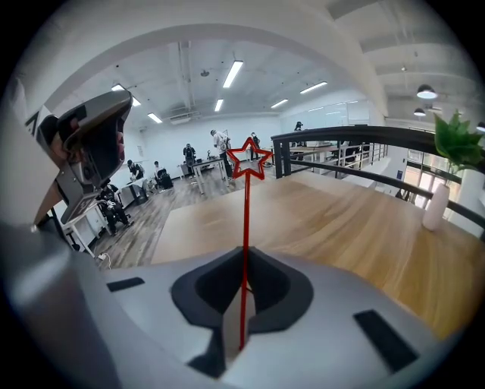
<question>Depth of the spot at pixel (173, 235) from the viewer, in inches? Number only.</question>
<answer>12.9</answer>
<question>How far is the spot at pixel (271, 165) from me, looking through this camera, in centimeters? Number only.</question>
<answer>450.2</answer>
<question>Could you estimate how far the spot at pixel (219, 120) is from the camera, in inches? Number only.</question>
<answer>213.6</answer>
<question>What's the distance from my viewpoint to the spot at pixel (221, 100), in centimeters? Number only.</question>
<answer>361.9</answer>
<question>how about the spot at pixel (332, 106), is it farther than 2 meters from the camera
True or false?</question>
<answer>true</answer>
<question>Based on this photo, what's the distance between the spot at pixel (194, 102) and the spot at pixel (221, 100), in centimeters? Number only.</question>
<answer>163.8</answer>
